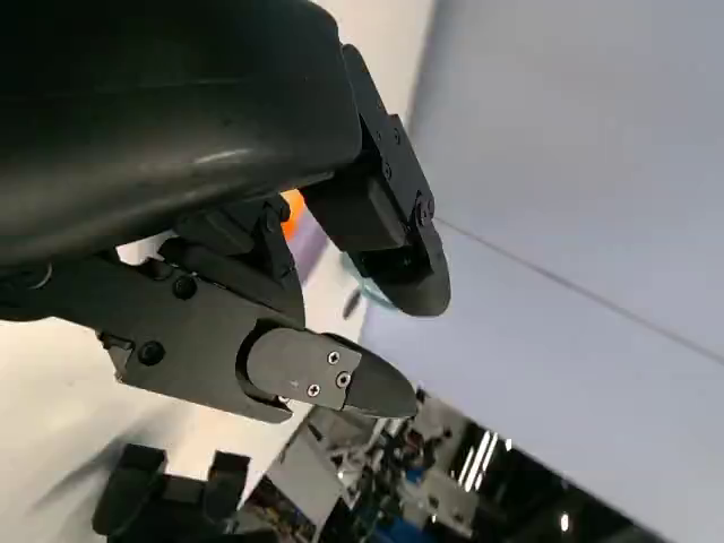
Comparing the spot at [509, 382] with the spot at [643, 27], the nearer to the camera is the spot at [643, 27].
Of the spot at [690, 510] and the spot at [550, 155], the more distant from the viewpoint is the spot at [690, 510].
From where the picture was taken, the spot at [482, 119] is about 0.488 meters away.
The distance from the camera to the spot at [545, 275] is 0.547 meters.
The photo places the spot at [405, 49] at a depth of 0.455 meters.
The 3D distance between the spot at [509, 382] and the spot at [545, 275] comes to 0.203 meters.
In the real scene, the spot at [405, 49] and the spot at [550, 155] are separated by 0.188 meters, point to point.
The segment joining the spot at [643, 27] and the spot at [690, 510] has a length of 0.625 meters.
